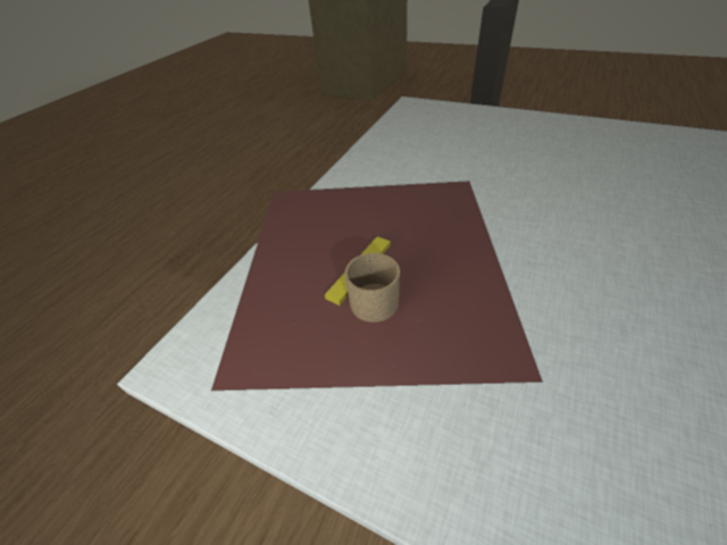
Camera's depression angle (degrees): 45
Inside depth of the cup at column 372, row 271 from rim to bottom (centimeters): 6.4
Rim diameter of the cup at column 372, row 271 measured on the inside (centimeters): 7.1
